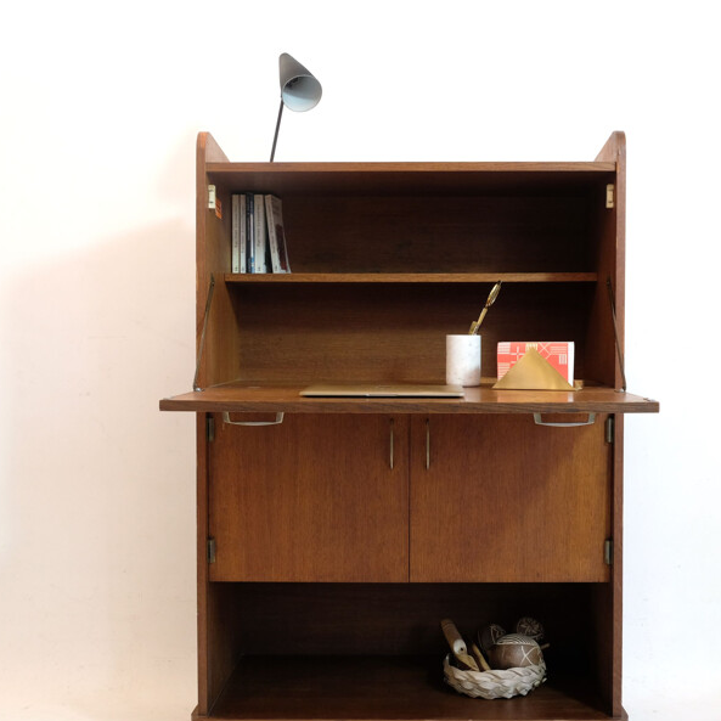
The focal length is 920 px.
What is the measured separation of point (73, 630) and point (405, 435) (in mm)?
1352

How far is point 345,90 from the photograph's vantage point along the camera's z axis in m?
2.82

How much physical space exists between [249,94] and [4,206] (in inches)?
33.1

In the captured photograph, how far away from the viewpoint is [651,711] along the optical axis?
104 inches

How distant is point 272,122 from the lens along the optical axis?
2.82m

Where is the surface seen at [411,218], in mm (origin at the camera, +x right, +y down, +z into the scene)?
(151, -420, 2698)

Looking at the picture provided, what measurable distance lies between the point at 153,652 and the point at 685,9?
2587 mm

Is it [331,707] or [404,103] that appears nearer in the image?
[331,707]

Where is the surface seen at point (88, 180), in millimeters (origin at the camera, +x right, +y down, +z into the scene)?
(-844, -559, 2890)

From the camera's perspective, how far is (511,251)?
8.77 ft

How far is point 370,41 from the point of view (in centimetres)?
281

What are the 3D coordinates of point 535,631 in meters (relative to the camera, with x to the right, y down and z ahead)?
(0.49, 0.76, 2.55)

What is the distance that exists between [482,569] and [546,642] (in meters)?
0.47

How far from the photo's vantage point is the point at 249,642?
9.09ft

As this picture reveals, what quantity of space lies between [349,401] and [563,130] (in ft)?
4.33

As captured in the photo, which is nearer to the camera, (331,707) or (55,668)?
(331,707)

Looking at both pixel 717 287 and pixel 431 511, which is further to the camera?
pixel 717 287

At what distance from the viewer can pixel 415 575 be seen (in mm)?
2313

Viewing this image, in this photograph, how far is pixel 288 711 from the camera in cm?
230

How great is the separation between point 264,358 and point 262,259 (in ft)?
1.04

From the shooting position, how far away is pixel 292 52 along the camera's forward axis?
9.28 ft
